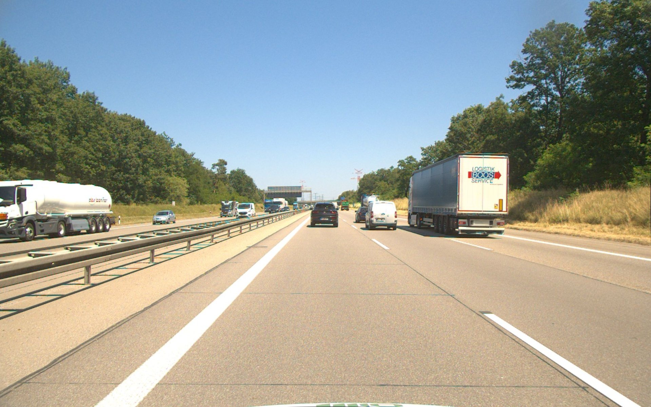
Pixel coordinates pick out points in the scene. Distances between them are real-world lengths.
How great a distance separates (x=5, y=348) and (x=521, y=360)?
548 cm

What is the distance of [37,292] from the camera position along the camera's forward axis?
32.3 feet

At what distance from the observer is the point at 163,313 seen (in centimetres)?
774

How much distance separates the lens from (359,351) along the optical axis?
19.3 ft

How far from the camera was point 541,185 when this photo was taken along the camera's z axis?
50.3 metres

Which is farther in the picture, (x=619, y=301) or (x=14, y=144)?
(x=14, y=144)

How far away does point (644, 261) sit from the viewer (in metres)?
16.2

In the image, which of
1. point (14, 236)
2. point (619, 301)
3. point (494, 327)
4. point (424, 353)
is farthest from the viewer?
point (14, 236)

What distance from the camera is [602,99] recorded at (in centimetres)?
4318

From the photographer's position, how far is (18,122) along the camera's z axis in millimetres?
62619

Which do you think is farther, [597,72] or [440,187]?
[597,72]

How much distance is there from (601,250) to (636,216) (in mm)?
10115

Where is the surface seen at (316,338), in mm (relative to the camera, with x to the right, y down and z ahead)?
(-167, 1574, 6554)

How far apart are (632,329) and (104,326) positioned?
673 cm

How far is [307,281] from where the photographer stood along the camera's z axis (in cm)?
1117

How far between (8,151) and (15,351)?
65712 millimetres

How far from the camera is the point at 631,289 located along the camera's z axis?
33.7ft

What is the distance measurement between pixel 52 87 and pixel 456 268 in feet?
247

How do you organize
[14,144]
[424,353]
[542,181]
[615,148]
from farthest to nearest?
[14,144] → [542,181] → [615,148] → [424,353]

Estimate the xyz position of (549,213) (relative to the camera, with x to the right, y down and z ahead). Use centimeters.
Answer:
(1561, 90, 3907)

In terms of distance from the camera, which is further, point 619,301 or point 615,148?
point 615,148

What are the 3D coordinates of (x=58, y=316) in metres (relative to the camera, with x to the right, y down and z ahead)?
(-3.75, 1.53, 7.54)

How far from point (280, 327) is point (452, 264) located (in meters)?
8.82
